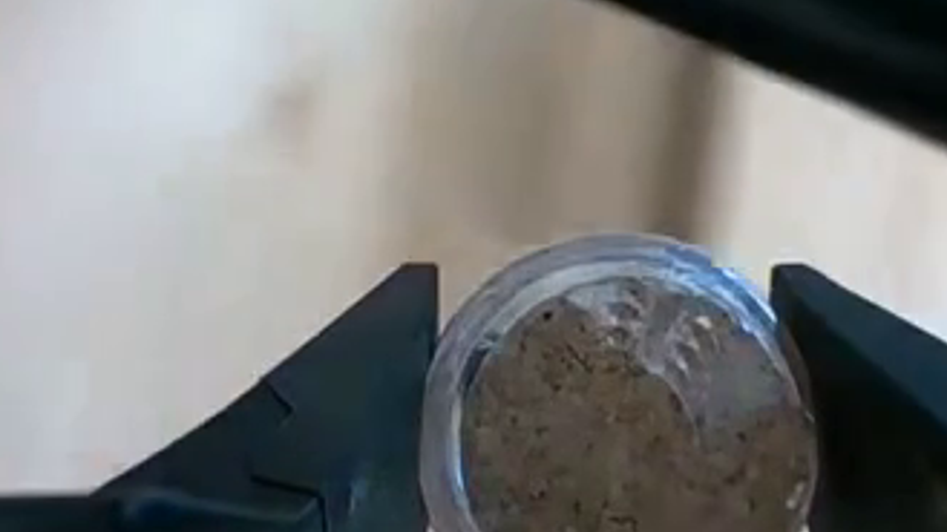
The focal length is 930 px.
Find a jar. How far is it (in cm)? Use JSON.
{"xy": [620, 444], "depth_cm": 8.3}
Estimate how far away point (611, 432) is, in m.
0.083
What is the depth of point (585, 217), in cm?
24.7
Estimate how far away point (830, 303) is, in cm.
9.2
